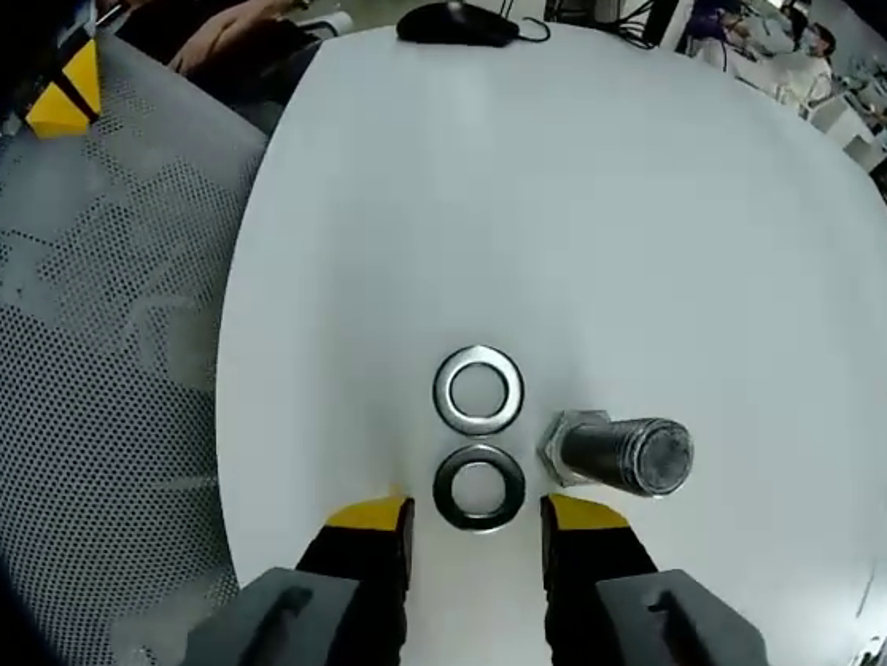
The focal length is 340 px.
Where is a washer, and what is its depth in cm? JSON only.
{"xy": [479, 353], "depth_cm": 14.0}
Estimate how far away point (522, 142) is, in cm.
17.0
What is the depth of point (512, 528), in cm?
12.5
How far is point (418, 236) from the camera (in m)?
0.155
